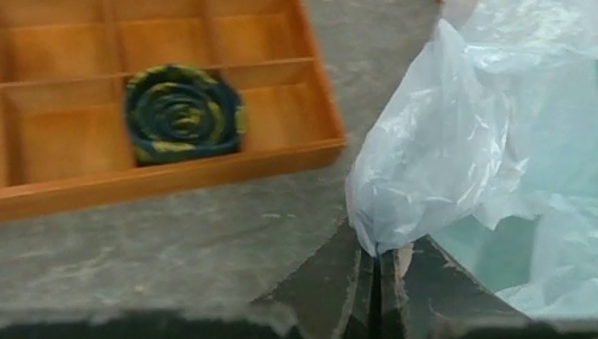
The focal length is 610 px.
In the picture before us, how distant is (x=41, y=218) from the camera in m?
0.493

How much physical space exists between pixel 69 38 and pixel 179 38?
0.091 metres

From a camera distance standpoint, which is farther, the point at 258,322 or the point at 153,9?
the point at 153,9

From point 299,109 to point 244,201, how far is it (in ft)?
0.343

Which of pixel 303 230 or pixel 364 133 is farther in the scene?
pixel 364 133

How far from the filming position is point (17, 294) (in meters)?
0.469

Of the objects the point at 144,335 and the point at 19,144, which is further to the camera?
the point at 19,144

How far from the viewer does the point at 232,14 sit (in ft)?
1.954

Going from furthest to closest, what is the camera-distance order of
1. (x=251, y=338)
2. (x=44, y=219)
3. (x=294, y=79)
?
1. (x=294, y=79)
2. (x=44, y=219)
3. (x=251, y=338)

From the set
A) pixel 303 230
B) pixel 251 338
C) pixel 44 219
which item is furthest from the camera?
pixel 303 230

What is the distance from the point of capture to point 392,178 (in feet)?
0.384

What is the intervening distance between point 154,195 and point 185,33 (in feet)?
0.530

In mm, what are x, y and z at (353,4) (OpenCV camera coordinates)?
(60, -179, 652)

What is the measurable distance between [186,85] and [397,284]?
17.56 inches

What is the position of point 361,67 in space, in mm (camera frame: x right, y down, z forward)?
(66, -105, 621)

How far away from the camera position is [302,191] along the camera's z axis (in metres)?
0.550

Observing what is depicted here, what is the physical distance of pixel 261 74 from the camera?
21.89 inches

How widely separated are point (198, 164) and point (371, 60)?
23.4 centimetres

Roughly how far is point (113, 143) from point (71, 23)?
0.119m

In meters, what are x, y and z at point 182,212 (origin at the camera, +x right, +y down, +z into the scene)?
(-0.092, 0.034, 0.519)

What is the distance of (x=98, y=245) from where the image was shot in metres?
0.494

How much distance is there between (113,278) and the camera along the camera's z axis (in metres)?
0.487

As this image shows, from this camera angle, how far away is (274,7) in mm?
602
